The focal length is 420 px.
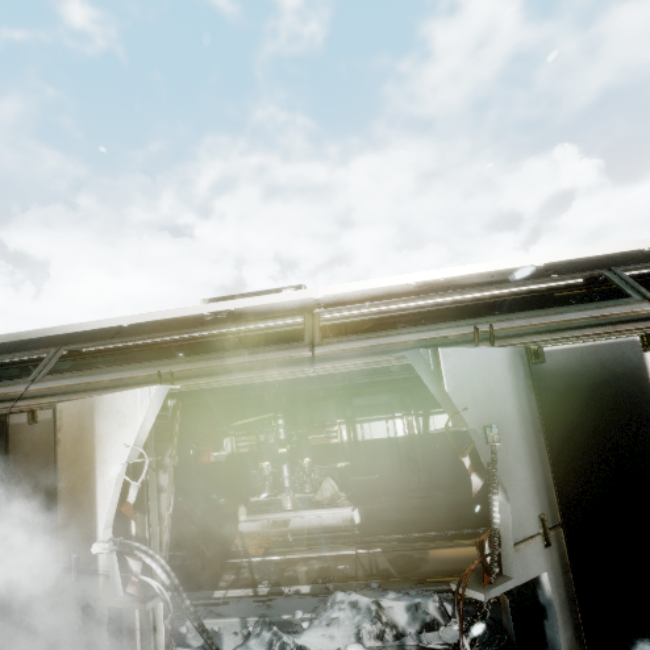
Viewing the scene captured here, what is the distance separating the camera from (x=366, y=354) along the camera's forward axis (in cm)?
460

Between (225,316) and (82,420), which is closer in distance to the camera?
(82,420)

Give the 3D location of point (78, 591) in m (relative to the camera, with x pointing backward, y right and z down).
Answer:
(-3.68, -2.32, 2.51)

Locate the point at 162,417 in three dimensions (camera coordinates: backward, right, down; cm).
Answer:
(-452, -182, 105)

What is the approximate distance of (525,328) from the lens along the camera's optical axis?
15.1ft

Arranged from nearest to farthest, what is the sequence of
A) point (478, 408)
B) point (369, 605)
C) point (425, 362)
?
point (425, 362)
point (478, 408)
point (369, 605)

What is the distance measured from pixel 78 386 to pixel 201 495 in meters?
8.89

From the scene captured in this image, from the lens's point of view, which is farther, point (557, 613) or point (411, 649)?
point (411, 649)

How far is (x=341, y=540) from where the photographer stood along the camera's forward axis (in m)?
8.90

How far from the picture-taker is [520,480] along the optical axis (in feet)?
11.8

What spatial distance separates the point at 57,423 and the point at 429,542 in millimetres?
7054

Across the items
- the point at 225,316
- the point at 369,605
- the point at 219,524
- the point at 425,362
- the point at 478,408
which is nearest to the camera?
the point at 425,362

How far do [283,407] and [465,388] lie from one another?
889 centimetres

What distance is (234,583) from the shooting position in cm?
704

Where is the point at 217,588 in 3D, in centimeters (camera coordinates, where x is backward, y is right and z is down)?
(-687, -185, 454)

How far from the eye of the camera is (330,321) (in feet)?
20.4

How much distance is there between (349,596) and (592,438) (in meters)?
2.99

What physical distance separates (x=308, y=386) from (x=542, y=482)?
25.8ft

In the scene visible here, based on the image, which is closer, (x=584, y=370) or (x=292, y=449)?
(x=584, y=370)

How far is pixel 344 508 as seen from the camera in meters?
10.0

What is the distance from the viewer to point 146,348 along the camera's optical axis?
6420 millimetres

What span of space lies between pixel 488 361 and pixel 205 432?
12.3 m

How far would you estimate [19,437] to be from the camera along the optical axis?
14.8ft
